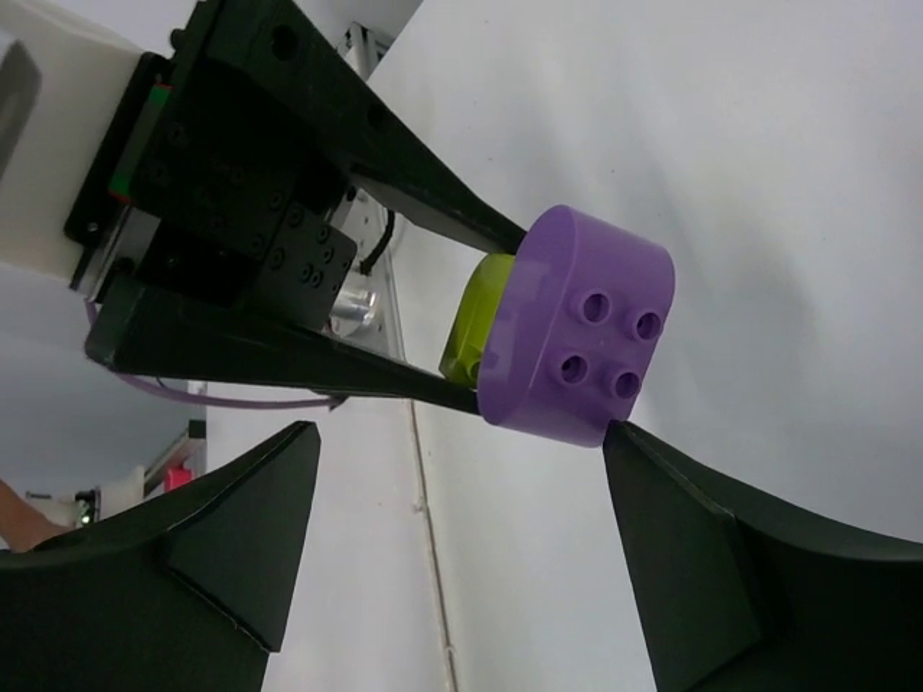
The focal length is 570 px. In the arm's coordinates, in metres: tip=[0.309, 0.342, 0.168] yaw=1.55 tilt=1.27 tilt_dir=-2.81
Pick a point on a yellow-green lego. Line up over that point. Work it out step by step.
Yellow-green lego: pixel (485, 287)
Going straight down, the gripper lands at: (747, 462)
Error right in the picture ≈ -0.014 m
Error up in the picture ≈ 0.052 m
Picture right, in the arm's axes = (cos(yaw), sin(yaw)) = (cos(1.55), sin(1.55)) = (0.021, 1.000)
Picture up, in the arm's axes = (-sin(yaw), cos(yaw)) = (-1.000, 0.021)
Move = error right × picture right + error up × picture up = -0.014 × (0.021, 1.000) + 0.052 × (-1.000, 0.021) = (-0.052, -0.013) m
Goal = tip + move = (0.309, 0.342) + (-0.052, -0.013) = (0.257, 0.329) m
Length of the move = √((-0.052)² + (-0.013)²) = 0.054 m
Lined up before the move (within 0.02 m)? 0.054 ≥ 0.02, so no
